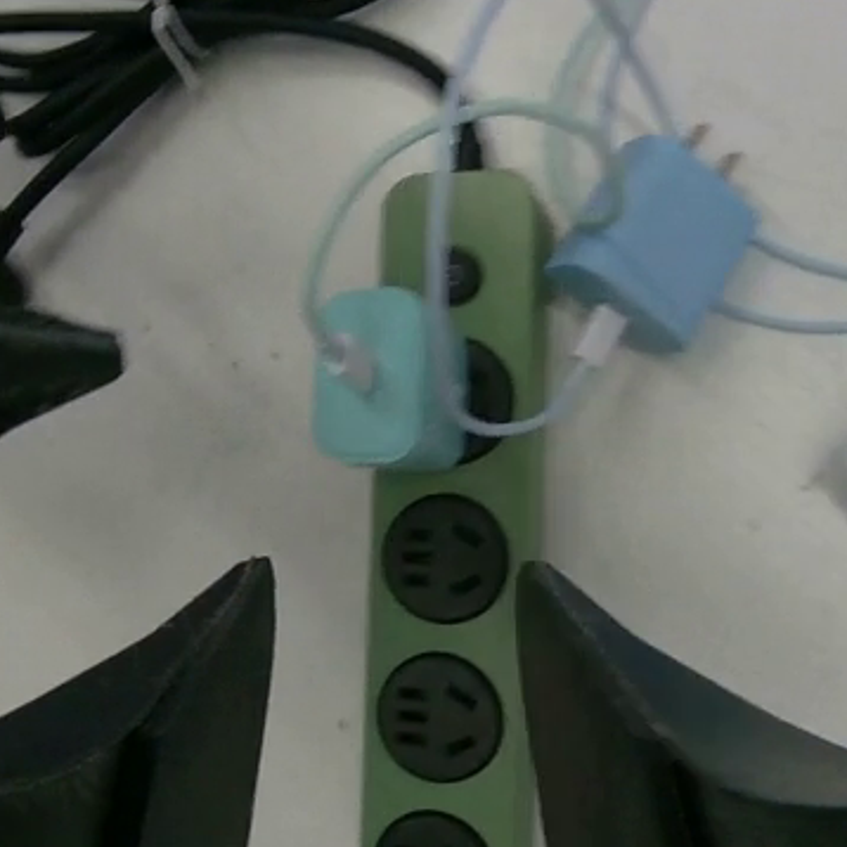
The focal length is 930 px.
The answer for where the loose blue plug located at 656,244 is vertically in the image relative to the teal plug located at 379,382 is up.
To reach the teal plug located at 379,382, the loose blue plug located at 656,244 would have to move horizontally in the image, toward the left.
